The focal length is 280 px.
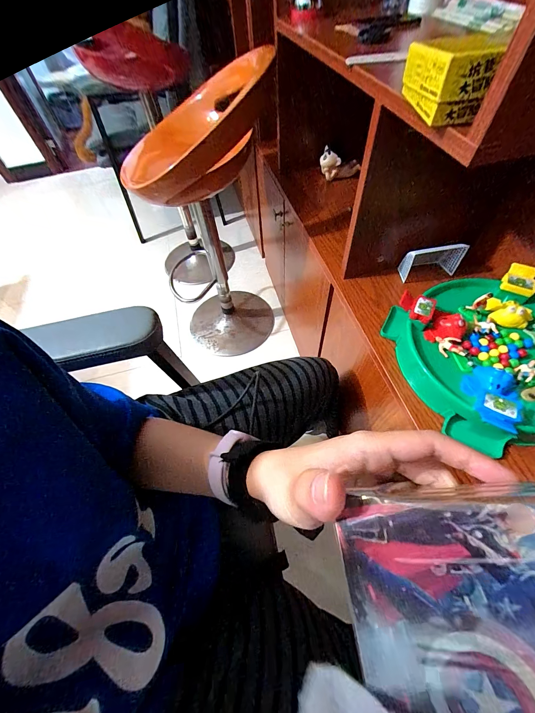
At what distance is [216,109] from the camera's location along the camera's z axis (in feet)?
2.362

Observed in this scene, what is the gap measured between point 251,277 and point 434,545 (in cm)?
138.7

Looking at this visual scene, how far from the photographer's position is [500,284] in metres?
0.509

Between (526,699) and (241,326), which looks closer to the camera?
(526,699)

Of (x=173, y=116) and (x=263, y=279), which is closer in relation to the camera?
(x=173, y=116)

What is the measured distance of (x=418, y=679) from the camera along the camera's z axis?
3.55 inches

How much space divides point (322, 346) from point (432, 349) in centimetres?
34.0

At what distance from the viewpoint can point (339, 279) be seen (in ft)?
2.063

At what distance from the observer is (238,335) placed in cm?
119.7

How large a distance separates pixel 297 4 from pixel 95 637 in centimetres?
97.0

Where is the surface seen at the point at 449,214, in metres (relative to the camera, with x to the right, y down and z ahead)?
(0.361, -0.281, 0.554)

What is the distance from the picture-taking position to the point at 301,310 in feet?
4.156

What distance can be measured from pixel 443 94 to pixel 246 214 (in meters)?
1.542

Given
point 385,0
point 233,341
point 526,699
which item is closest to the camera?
point 526,699

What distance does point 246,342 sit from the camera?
1180 millimetres

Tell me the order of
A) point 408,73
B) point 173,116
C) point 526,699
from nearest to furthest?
point 526,699 → point 408,73 → point 173,116

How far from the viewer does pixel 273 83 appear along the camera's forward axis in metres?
0.583

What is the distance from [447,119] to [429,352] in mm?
320

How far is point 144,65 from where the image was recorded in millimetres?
736

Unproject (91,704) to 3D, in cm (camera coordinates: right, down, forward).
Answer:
(-10.5, 20.7, 16.7)

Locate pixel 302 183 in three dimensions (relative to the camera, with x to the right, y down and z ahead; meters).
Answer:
(0.127, -0.621, 1.004)

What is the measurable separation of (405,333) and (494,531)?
1.478 ft
